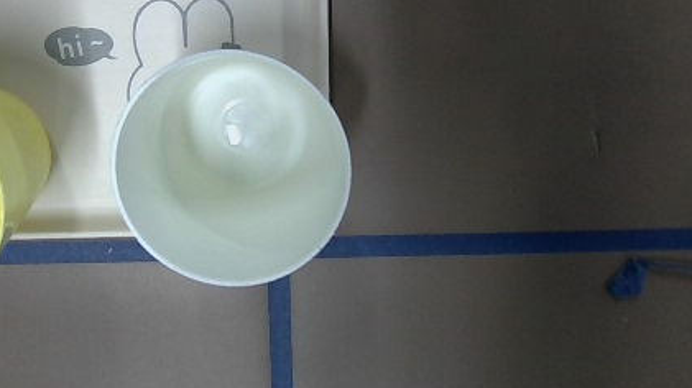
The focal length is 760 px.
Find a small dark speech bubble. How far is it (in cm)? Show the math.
Location: (76, 46)
Edge pixels: (45, 46), (112, 46)
Size in pixels = 112 - 45 = 67 px
Physical size ≈ 2.8 cm
Distance from the camera = focal length · physical size / size in pixels = 760 · 2.8 / 67 = 31.8 cm
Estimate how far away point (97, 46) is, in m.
0.317
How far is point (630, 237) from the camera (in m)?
0.334
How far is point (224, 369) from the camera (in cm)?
34.6
